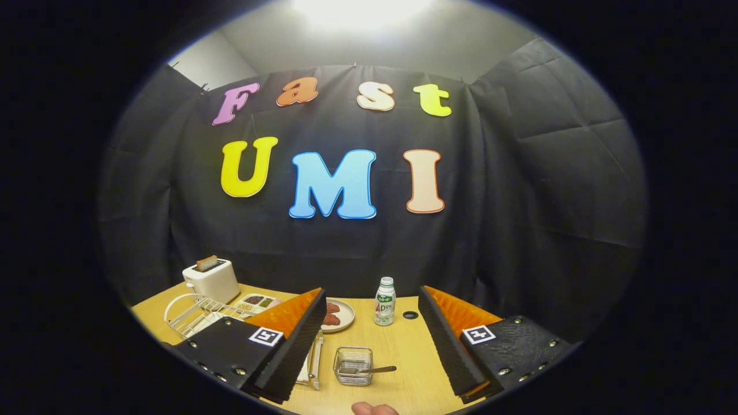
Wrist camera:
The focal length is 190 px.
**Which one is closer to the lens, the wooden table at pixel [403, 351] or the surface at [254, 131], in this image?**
The wooden table at pixel [403, 351] is closest.

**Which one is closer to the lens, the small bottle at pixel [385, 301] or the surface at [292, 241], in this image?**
The small bottle at pixel [385, 301] is closest.

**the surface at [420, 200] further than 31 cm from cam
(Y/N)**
Y

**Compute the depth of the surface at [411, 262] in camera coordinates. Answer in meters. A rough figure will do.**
It's roughly 0.73 m from the lens.

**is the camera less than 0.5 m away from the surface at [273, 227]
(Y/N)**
N

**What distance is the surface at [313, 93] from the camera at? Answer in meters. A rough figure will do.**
I'd say 0.69 m.

